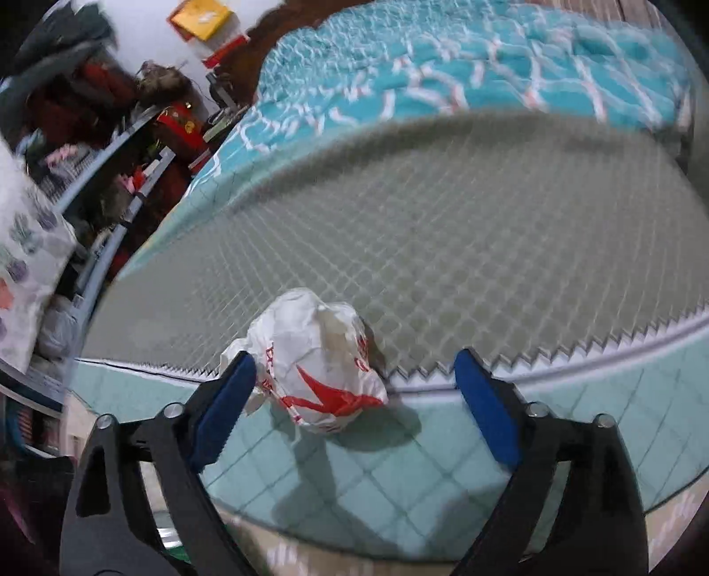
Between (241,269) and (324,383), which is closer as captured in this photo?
(324,383)

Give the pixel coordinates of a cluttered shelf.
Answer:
(89, 111)

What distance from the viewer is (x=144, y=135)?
127.1 cm

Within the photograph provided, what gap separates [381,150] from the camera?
0.220m

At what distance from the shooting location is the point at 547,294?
117 millimetres

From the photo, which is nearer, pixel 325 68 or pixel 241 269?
pixel 241 269

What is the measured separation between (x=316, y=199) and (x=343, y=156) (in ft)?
0.159

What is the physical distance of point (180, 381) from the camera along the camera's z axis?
192 millimetres

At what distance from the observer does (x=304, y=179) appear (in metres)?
0.258

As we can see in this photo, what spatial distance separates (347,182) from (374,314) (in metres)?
0.135

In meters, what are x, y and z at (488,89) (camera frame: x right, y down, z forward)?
(0.165, -0.242, 0.243)

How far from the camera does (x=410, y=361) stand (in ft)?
0.431

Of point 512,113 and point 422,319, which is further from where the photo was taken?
point 512,113

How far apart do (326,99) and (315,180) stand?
0.436 m

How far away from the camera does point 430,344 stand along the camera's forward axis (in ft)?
0.434

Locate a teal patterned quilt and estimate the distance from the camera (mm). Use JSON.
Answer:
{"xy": [443, 80], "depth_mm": 285}

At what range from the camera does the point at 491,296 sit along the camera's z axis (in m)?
0.131

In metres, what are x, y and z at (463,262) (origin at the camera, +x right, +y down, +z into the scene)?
(0.063, -0.013, 0.149)

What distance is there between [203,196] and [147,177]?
1466 millimetres
